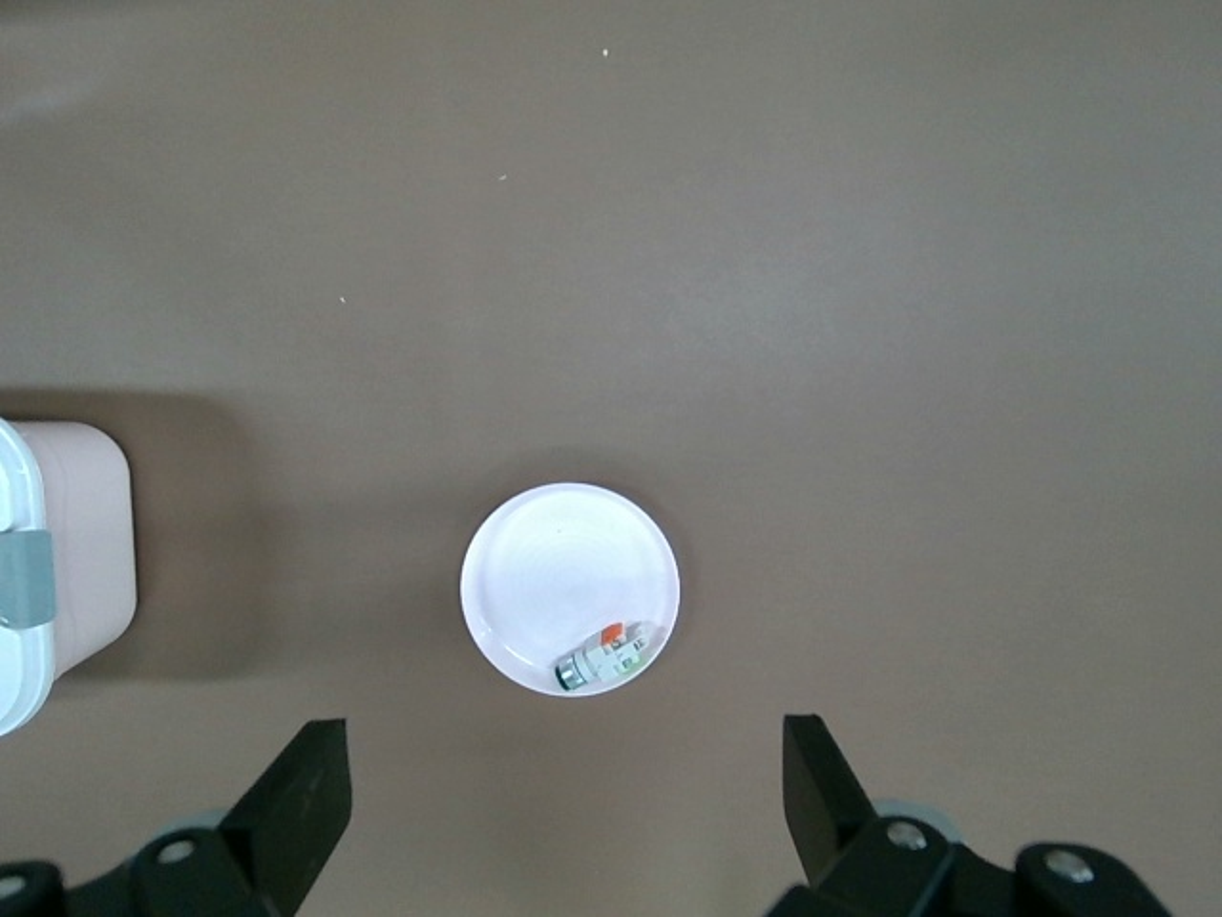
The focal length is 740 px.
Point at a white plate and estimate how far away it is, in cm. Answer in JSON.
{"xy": [566, 562], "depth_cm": 63.5}
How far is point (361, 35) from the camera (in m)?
0.598
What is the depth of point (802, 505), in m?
0.630
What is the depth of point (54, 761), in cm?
66.7
